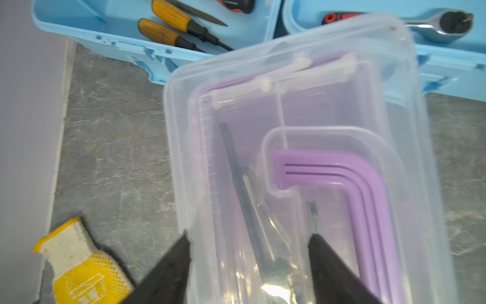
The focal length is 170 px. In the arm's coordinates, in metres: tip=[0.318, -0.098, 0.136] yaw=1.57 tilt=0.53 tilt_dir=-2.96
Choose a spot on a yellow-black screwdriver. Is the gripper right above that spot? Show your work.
Yellow-black screwdriver: at (174, 17)
Spot straight below the gripper: (254, 196)
Offset right in the picture ≈ -0.107 m
Offset up in the picture ≈ 0.227 m
Picture right, in the arm's axes = (cos(yaw), sin(yaw)) = (cos(1.57), sin(1.57)) = (0.001, 1.000)
Picture up, in the arm's axes = (-sin(yaw), cos(yaw)) = (-1.000, 0.001)
Move = offset right * picture right + offset up * picture up = -0.107 * (0.001, 1.000) + 0.227 * (-1.000, 0.001) = (-0.227, -0.107) m
Target = tip + move = (0.318, -0.098) + (-0.227, -0.107) = (0.091, -0.205) m
Length of the move = sqrt((-0.227)^2 + (-0.107)^2) = 0.251 m
Lined up (within 0.02 m)? 0.251 >= 0.02, so no
